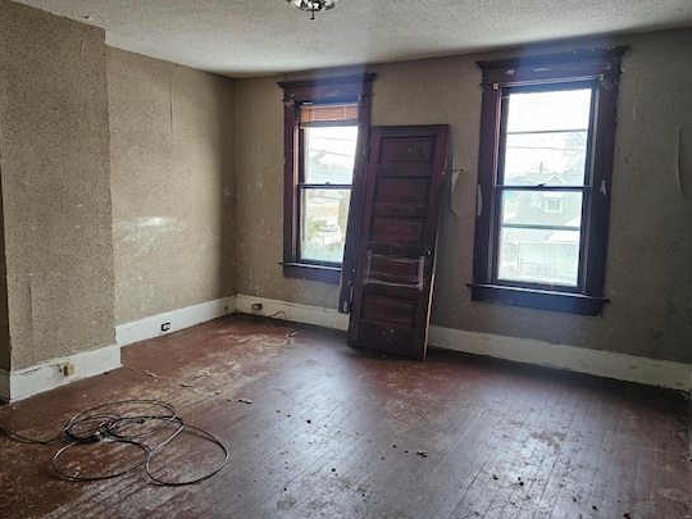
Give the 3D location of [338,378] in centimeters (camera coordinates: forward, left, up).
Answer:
(390, 6, -89)

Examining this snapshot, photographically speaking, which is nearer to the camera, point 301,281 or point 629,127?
point 629,127

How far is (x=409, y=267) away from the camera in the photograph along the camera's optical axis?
14.8ft

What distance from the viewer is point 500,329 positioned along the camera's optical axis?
4.42 metres

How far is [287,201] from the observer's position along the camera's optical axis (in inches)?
210

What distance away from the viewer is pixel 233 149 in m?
5.59

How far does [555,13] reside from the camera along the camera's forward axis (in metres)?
3.26

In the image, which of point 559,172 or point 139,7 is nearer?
point 139,7

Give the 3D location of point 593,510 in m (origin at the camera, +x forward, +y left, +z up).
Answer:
(2.41, -1.12, -1.13)

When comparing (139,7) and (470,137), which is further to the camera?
(470,137)

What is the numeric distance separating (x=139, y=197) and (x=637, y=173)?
13.2ft

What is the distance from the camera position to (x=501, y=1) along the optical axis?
3.05 metres

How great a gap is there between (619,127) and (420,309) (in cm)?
203

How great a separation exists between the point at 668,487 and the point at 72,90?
4.27 m

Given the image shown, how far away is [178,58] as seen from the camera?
14.8 feet

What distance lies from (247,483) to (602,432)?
6.87 ft

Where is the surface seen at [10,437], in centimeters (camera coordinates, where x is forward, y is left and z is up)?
(288, 190, -101)

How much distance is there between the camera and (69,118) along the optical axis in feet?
11.5

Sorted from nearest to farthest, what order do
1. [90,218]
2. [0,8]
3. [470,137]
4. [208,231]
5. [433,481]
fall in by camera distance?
[433,481] → [0,8] → [90,218] → [470,137] → [208,231]

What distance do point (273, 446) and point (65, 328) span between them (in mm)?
1857

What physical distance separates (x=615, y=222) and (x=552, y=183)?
21.0 inches

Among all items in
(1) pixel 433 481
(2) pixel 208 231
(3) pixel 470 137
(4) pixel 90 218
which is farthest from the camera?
(2) pixel 208 231

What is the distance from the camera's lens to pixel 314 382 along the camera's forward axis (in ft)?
12.5
